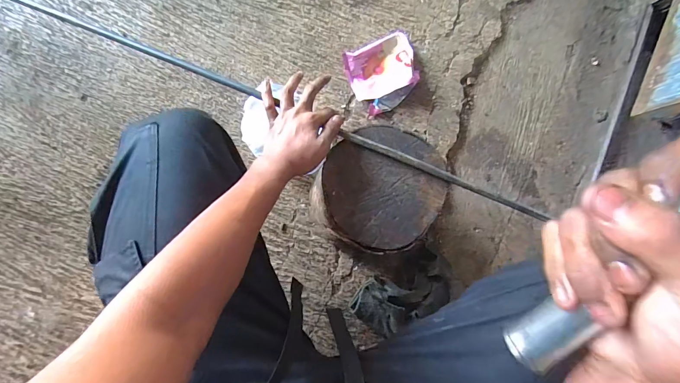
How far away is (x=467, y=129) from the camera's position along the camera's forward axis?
0.752 metres

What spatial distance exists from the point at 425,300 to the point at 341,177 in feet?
1.117

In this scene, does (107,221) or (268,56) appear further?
(268,56)

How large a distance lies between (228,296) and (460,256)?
1.772 ft

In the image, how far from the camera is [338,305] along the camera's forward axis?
0.663 metres

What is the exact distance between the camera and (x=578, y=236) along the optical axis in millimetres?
161

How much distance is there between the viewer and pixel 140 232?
13.66 inches

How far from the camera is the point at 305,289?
661 mm

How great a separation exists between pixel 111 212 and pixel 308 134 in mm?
247

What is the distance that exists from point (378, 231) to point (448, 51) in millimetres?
503

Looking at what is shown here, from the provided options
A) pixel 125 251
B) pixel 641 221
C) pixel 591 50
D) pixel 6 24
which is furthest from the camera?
pixel 591 50

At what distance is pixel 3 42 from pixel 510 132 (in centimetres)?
107.9

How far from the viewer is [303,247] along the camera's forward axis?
0.671 meters

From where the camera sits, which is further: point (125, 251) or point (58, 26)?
point (58, 26)

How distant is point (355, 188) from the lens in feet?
1.613

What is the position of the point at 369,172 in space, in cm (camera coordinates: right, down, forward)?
(4.4, -2.9, 50.2)

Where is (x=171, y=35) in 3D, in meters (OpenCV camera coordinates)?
(-0.353, -0.325, 0.690)

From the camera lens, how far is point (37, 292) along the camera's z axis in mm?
601

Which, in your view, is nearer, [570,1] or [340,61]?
[340,61]

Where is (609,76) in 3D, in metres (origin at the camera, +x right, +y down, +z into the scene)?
(0.667, -0.285, 0.815)

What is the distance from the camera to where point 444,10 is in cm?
77.0

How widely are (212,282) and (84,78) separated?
63.0 centimetres

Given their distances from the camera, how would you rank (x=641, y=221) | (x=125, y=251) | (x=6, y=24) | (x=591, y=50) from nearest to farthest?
1. (x=641, y=221)
2. (x=125, y=251)
3. (x=6, y=24)
4. (x=591, y=50)
